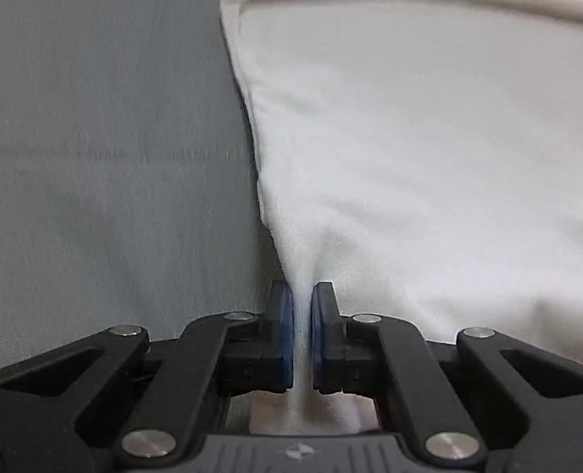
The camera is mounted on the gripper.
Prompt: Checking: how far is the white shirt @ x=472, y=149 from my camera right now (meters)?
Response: In camera coordinates, the white shirt @ x=472, y=149 has a depth of 0.307 metres.

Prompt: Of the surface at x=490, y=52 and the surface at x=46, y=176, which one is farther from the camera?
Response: Ranking the surface at x=46, y=176 and the surface at x=490, y=52 by depth, the farther comes out as the surface at x=490, y=52.

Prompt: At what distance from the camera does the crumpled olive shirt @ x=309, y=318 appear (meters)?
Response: I can't spot any crumpled olive shirt.

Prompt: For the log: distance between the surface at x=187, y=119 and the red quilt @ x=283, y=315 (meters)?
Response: I'd need a view that shows the red quilt, and this one doesn't.

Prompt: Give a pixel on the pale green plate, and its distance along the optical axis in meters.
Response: This photo doesn't show any pale green plate.

